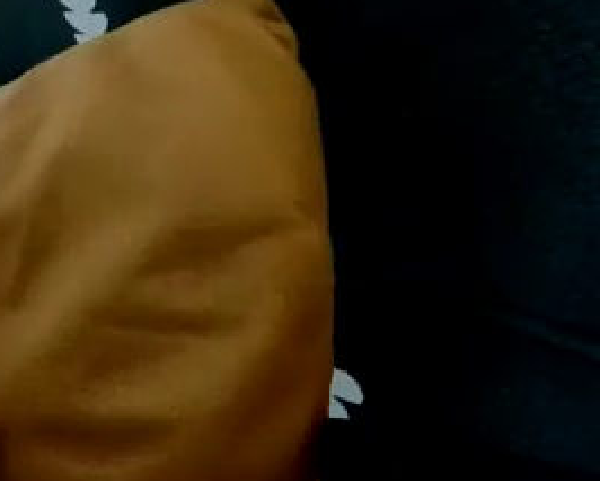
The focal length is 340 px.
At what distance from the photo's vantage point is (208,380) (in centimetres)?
7.5

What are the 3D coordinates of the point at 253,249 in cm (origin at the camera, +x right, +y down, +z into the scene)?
(-1.1, 0.2, 8.5)

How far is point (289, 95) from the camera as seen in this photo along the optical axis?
105mm

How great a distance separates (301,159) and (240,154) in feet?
0.066

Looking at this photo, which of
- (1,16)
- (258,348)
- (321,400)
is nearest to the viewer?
(258,348)

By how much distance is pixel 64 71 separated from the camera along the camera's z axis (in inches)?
4.07

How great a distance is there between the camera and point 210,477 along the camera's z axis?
81 mm

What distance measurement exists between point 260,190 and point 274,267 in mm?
19

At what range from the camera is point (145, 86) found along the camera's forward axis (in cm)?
9.0

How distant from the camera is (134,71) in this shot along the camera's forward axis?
0.093 metres

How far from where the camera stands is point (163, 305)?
0.077 meters

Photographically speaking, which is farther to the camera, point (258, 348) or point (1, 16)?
point (1, 16)

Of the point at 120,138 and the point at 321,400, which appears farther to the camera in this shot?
the point at 321,400

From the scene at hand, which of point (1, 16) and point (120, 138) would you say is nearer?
point (120, 138)

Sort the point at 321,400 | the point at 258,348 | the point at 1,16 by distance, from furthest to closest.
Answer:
the point at 1,16 → the point at 321,400 → the point at 258,348

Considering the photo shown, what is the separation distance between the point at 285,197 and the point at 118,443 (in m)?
0.075

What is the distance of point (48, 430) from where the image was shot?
6.3 cm

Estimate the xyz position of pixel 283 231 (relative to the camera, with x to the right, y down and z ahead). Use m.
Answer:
(-0.004, -0.002, 0.088)

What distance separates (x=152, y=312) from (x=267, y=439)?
0.170 feet

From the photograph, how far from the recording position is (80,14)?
17.3 cm

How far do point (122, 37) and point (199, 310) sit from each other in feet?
0.362

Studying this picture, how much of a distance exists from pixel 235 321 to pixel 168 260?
0.023m

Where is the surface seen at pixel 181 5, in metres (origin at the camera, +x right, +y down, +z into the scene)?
(-0.038, -0.092, 0.113)
